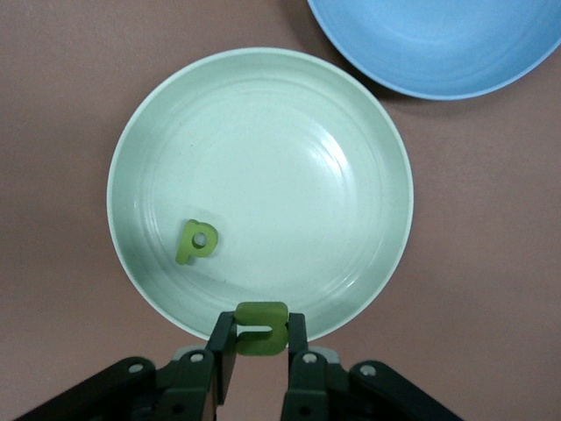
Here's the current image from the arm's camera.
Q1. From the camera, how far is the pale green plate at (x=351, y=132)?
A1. The pale green plate at (x=351, y=132) sits 9.1 inches from the camera.

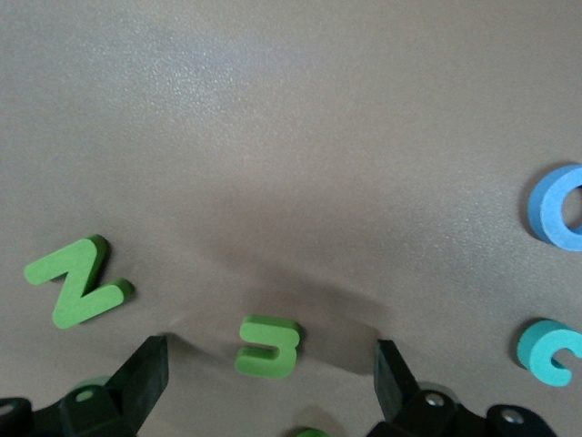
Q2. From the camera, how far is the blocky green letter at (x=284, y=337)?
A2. The blocky green letter at (x=284, y=337) sits 5.5 inches from the camera.

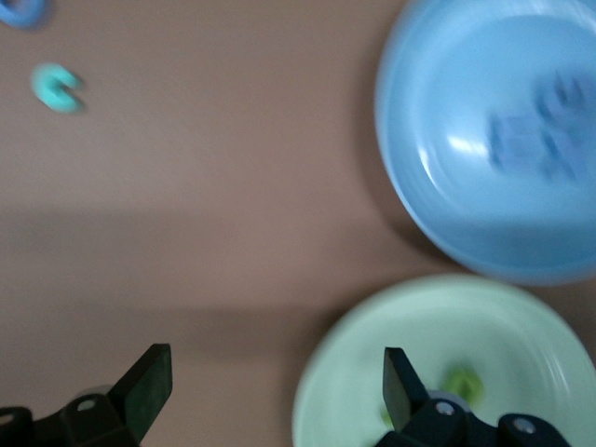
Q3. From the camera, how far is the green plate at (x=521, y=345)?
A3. The green plate at (x=521, y=345) sits 9.6 inches from the camera.

